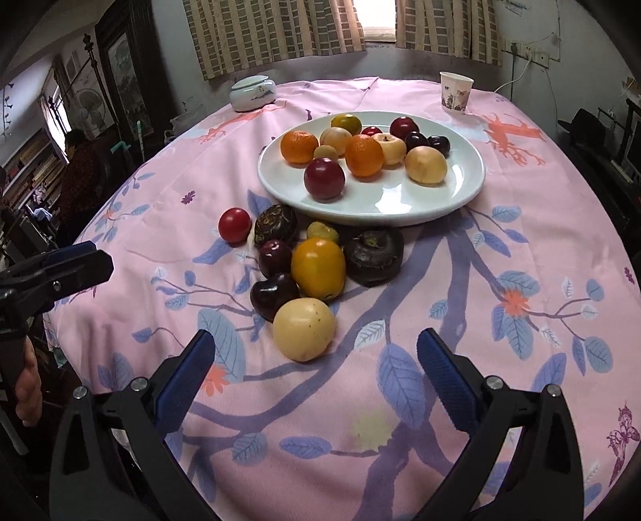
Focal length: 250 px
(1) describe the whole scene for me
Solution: A round table with a pink cloth printed with blue leaves and branches holds a white plate of assorted fruit, with more fruit lying loose on the cloth in front of it. A patterned cup and a small lidded container sit toward the far edge. Behind it are a pale wall with patterned curtains, a large dark-framed mirror or picture, and a person at the left.
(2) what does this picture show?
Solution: A two-jaw gripper facing a table with a pink patterned cloth, a white plate of fruit and more fruit scattered in front of the plate.
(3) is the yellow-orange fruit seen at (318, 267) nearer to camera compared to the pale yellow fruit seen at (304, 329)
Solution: no
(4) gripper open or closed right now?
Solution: It's open, with the two jaws spread apart.
